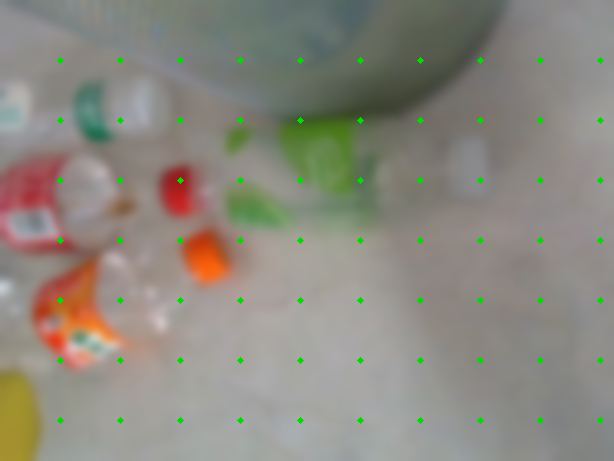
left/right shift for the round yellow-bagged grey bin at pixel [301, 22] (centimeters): left by 0.9
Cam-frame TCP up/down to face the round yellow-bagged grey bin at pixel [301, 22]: up
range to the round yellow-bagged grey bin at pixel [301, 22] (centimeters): 19.8
